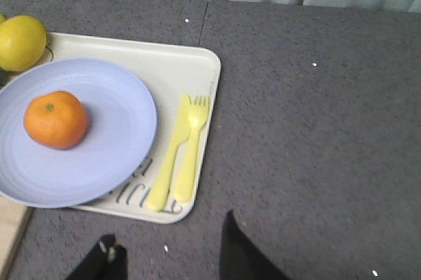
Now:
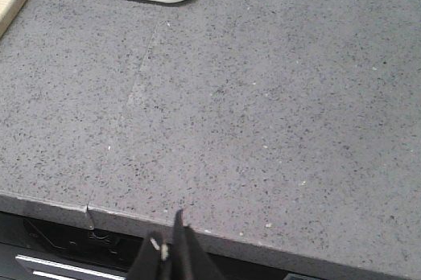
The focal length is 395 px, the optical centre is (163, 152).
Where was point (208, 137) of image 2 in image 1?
out of view
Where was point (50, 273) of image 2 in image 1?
out of view
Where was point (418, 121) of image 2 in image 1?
out of view
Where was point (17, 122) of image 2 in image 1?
out of view
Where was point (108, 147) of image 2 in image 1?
out of view
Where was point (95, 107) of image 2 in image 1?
out of view
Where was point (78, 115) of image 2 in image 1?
out of view
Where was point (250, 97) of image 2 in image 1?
out of view
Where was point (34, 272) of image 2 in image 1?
out of view
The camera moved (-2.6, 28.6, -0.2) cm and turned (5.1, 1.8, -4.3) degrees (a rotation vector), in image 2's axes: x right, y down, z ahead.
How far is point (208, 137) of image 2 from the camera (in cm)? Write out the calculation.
In image 1: out of view, so can't triangulate
Depth by eye ~ 34.7 cm
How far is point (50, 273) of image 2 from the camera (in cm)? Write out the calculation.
In image 1: out of view, so can't triangulate
Depth by eye ~ 58.5 cm
